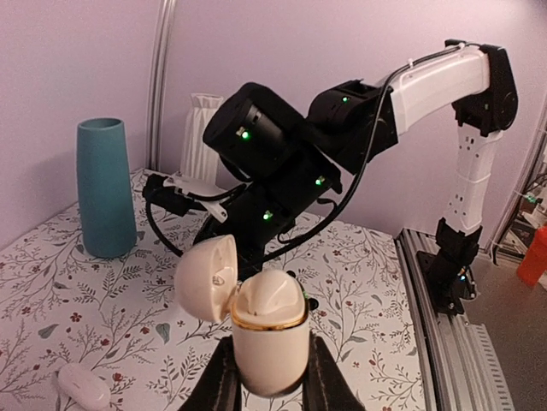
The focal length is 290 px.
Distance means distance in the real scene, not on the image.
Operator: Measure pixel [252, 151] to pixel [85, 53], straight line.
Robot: Approximately 48.5 centimeters
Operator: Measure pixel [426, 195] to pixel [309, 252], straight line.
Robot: Approximately 36.8 centimeters
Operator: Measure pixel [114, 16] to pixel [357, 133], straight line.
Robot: Approximately 58.2 centimeters
